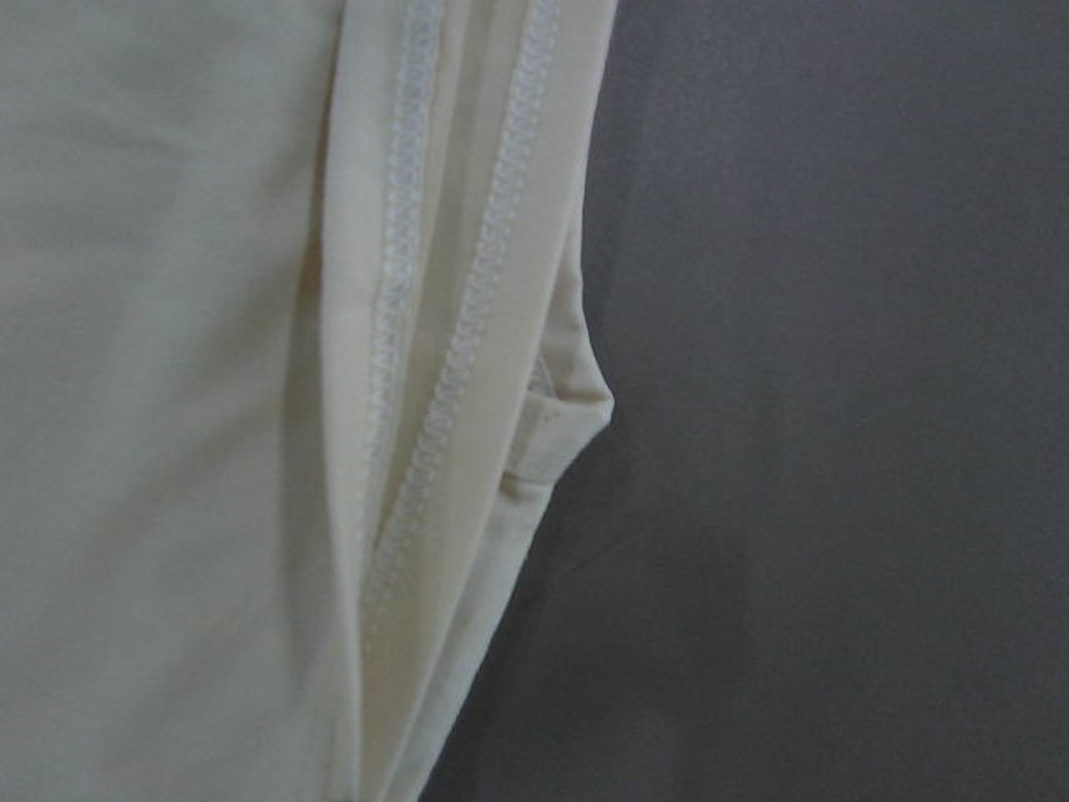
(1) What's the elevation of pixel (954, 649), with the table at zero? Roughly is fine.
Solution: about 0 cm
